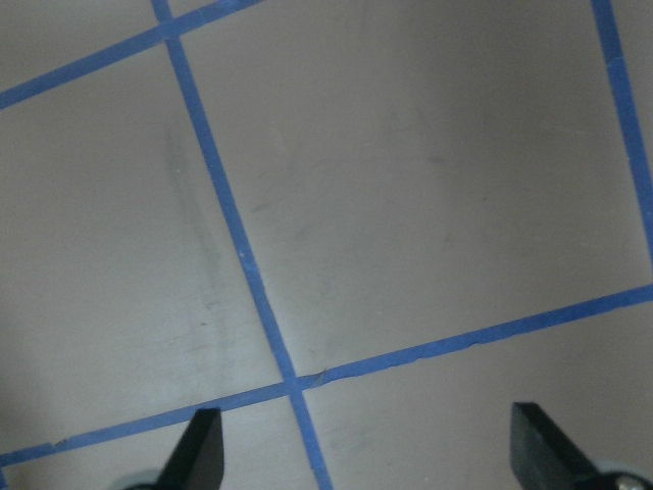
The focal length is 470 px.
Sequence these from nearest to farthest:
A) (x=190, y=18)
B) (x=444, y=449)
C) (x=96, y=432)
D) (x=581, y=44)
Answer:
(x=581, y=44) < (x=190, y=18) < (x=444, y=449) < (x=96, y=432)

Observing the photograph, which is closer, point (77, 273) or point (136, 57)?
point (136, 57)

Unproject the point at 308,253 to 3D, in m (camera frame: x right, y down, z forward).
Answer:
(-0.013, 0.006, 0.304)

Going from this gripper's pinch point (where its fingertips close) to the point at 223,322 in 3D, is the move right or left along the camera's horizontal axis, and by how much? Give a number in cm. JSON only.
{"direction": "left", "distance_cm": 8.2}

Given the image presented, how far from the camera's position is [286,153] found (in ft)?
0.97

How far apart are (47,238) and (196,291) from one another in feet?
0.36

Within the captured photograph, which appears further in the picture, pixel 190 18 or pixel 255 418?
pixel 255 418

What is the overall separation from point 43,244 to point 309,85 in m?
0.21

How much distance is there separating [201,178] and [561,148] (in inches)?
8.63

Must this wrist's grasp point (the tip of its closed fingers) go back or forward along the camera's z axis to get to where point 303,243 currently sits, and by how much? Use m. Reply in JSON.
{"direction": "forward", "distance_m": 0.143}

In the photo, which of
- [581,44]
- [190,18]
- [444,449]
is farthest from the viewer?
[444,449]

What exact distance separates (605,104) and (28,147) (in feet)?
1.18

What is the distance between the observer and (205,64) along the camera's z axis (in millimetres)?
291

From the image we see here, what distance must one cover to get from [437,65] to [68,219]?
257mm

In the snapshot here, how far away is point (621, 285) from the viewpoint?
0.938 feet

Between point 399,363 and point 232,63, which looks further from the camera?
point 399,363

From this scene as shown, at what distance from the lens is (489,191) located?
0.28 meters

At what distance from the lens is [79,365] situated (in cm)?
33.7

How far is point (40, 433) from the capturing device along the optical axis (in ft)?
1.15

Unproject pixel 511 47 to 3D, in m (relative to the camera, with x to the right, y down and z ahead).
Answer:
(0.104, -0.113, 0.270)

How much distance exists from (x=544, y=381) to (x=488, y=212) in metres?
0.11

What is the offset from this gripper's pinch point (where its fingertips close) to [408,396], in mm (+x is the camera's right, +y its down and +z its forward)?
(41, 42, 153)

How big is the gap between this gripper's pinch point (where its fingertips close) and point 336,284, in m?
0.15

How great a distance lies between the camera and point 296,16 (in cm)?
28.0

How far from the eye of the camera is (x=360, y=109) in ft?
0.94

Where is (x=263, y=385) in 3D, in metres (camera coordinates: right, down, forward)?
(-0.044, 0.096, 0.324)

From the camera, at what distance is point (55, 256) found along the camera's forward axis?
0.32 meters
